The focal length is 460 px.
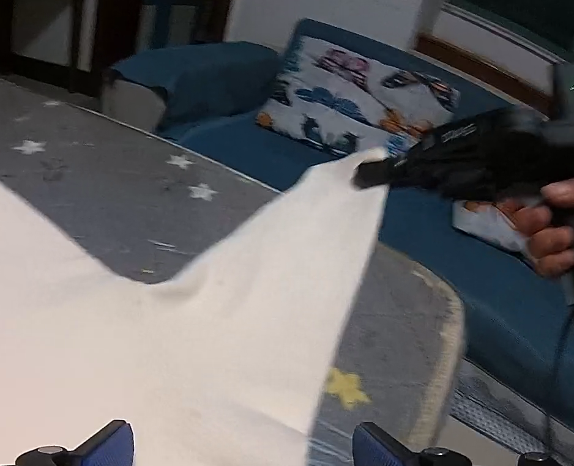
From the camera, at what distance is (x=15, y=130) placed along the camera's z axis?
379mm

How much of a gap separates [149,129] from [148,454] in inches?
46.15

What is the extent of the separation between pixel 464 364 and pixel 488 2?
1.842 meters

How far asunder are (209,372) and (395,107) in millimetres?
1418

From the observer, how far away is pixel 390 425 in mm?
206

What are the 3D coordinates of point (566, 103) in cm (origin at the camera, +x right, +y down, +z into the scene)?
(17.4, -8.9, 23.9)

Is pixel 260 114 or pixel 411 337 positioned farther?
pixel 260 114

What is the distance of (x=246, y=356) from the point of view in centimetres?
21.0

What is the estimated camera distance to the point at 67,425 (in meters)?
0.146

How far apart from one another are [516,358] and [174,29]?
9.941 ft

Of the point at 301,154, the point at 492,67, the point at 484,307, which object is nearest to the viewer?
the point at 484,307

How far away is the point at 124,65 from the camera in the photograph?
3.903 feet

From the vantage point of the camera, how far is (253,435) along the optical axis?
0.580ft

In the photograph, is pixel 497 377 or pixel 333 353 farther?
pixel 497 377

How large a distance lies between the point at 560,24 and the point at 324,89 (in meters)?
1.431

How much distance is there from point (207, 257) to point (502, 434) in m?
1.117

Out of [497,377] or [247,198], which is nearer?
[247,198]

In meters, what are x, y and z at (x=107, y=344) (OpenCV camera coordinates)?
(-0.081, 0.049, 0.189)

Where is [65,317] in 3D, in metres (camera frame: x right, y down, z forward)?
(-0.104, 0.037, 0.195)

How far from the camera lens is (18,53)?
8.170ft

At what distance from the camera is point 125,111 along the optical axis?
1.218 m

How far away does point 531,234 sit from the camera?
24.9cm

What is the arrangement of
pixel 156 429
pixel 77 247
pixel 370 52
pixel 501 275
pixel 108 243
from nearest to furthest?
pixel 156 429, pixel 77 247, pixel 108 243, pixel 501 275, pixel 370 52
